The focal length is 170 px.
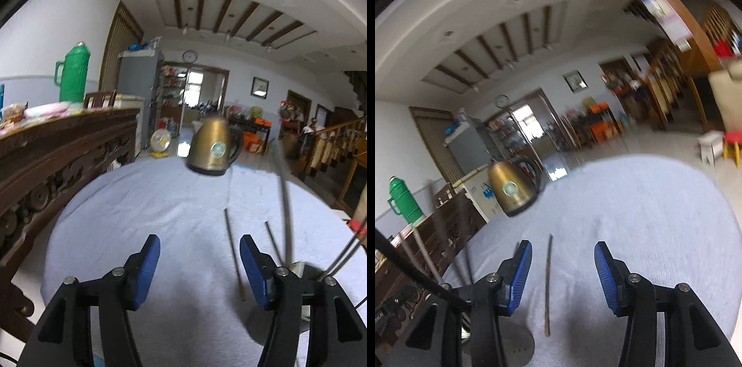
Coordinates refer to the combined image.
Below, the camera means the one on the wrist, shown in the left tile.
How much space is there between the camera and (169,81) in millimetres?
4104

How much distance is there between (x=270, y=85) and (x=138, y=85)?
363.6 cm

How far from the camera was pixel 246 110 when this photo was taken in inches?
166.08

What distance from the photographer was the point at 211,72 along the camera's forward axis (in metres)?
4.012

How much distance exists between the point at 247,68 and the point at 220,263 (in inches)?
199.61

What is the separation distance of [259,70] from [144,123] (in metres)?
3.595

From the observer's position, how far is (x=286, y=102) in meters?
4.010

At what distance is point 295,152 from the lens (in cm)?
393.0

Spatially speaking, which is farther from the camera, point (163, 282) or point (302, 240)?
point (302, 240)

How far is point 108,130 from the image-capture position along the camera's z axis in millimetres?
565

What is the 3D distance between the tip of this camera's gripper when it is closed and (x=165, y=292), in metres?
0.143

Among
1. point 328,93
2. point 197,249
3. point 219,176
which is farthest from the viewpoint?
point 328,93

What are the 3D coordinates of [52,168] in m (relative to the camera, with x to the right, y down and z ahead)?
(-0.290, -0.037, 0.302)

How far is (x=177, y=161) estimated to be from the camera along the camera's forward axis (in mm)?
714

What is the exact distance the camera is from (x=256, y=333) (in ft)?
0.482

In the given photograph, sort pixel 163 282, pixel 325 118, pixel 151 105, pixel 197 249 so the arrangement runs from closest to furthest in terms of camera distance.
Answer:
pixel 163 282 → pixel 197 249 → pixel 151 105 → pixel 325 118

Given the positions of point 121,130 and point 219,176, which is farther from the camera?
point 121,130

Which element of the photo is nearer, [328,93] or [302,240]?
[302,240]

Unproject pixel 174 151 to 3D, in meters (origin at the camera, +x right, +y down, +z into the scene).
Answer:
(-0.172, -0.569, 3.050)

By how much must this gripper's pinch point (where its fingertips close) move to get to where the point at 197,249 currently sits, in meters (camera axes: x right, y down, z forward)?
(0.014, 0.075, 0.169)

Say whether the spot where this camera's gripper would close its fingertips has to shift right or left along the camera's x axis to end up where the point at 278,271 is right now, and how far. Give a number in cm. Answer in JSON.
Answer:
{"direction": "right", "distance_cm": 3.4}

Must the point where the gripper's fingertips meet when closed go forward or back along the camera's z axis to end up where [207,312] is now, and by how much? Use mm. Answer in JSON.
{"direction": "forward", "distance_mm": 57}

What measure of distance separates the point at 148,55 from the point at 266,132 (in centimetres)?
327.0

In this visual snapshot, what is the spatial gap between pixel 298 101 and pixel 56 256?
586.0 centimetres

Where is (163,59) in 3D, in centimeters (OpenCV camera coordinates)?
(-43.7, -243.3, 274.0)

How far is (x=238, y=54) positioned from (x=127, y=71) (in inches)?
122.86

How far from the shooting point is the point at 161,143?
2602 millimetres
